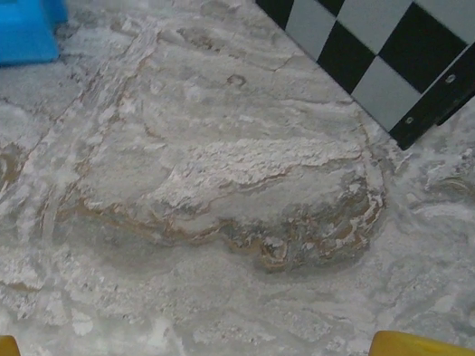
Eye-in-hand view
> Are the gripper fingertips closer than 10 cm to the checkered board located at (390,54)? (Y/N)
N
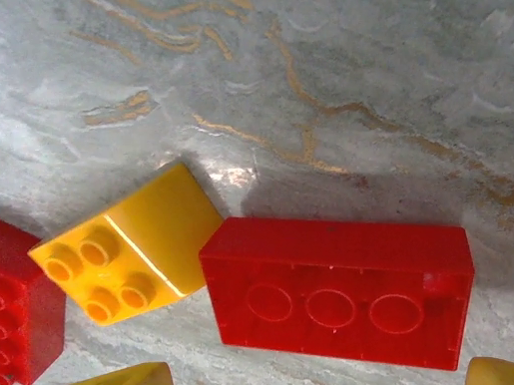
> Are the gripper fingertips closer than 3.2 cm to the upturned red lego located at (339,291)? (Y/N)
Y
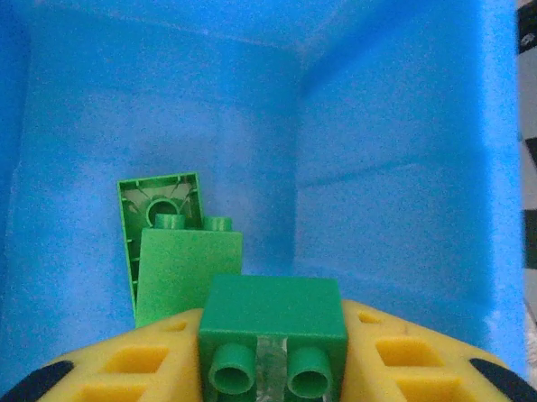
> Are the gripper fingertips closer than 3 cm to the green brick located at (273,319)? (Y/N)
Y
